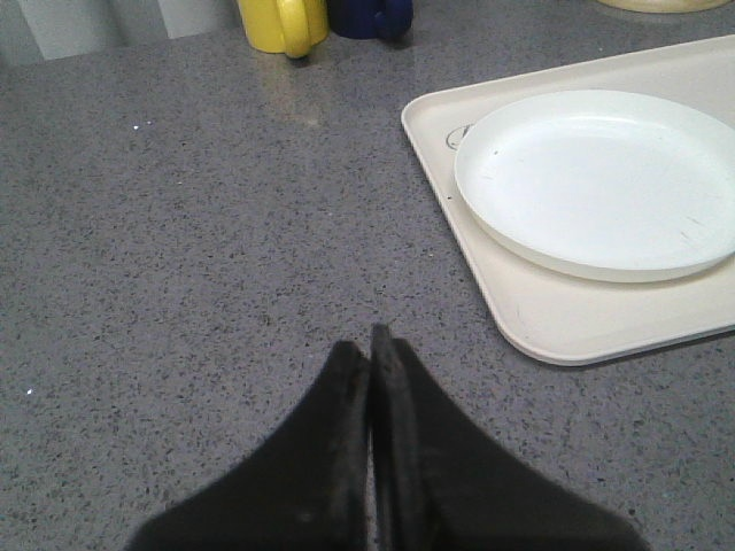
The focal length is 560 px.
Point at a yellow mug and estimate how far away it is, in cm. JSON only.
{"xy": [279, 25], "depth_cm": 54.2}
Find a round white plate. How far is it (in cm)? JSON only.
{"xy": [601, 184], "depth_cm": 36.8}
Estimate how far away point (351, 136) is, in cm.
44.5
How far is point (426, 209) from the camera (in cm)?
37.3
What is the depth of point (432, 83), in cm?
49.4
